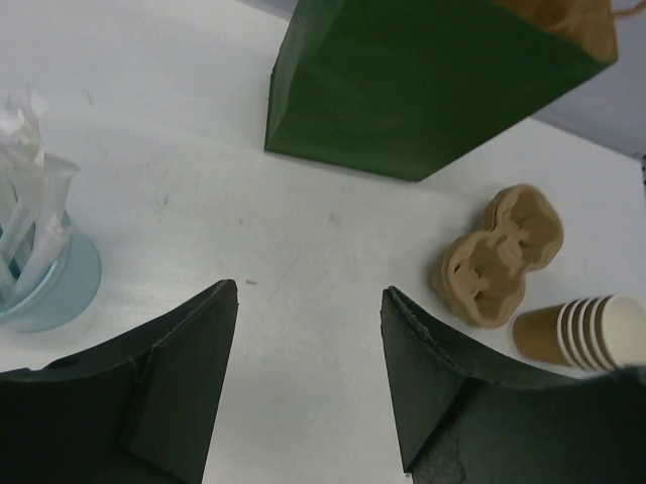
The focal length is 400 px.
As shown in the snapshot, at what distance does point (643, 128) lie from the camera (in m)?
0.71

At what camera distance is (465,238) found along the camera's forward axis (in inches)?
18.83

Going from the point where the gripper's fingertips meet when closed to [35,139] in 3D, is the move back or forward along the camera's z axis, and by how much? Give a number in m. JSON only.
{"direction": "forward", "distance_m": 0.036}

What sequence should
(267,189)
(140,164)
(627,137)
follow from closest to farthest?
(140,164)
(267,189)
(627,137)

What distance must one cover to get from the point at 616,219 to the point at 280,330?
63.7 centimetres

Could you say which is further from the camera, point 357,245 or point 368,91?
point 357,245

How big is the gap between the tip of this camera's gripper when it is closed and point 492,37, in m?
0.24

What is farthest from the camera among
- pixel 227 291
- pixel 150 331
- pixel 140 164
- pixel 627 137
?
pixel 627 137

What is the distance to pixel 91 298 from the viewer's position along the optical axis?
0.37 metres

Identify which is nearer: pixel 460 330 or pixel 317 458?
pixel 317 458

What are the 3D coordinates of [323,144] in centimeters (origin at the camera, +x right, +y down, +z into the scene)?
(0.3, -11.5, 44.8)

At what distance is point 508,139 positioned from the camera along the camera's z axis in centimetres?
63.3

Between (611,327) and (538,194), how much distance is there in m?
0.20

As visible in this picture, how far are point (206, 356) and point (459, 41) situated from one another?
281 mm

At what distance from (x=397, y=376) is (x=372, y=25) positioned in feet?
0.83

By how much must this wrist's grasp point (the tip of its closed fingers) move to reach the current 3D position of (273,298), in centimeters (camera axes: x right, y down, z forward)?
(-4.8, 4.1, 29.0)

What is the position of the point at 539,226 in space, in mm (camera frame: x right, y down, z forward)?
(304, -28, 548)

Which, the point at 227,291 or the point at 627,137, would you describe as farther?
the point at 627,137

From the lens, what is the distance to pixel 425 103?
0.36 m

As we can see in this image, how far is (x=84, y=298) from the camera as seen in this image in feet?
1.19

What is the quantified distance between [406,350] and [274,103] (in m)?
0.40

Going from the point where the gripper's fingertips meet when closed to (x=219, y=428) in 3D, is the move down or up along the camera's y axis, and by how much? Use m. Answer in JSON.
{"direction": "down", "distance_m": 0.163}

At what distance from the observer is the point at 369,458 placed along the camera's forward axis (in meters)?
0.44

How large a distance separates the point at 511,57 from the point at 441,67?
50mm

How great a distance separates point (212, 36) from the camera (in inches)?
18.98

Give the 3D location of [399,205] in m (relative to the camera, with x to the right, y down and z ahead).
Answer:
(0.104, -0.055, 0.527)

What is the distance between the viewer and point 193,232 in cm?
42.3
